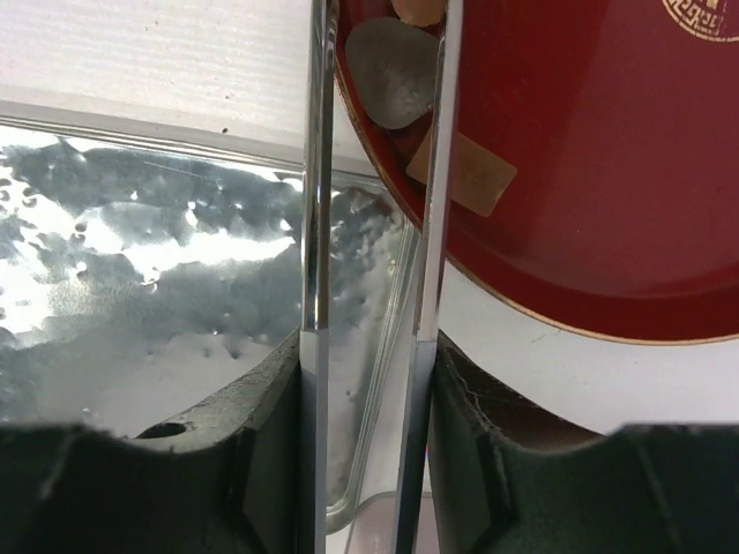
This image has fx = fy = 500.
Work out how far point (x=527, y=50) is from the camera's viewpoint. 0.177 m
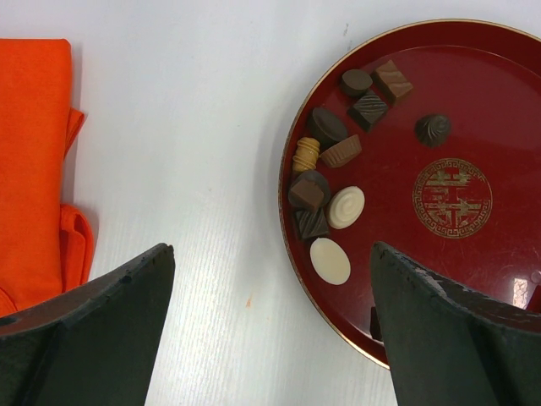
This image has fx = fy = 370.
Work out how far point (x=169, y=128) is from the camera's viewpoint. 0.325 m
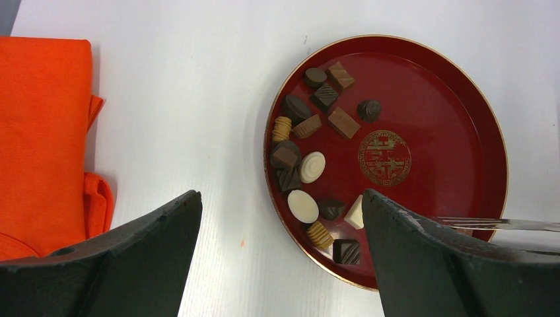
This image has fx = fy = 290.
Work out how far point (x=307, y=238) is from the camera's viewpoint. 0.312 m
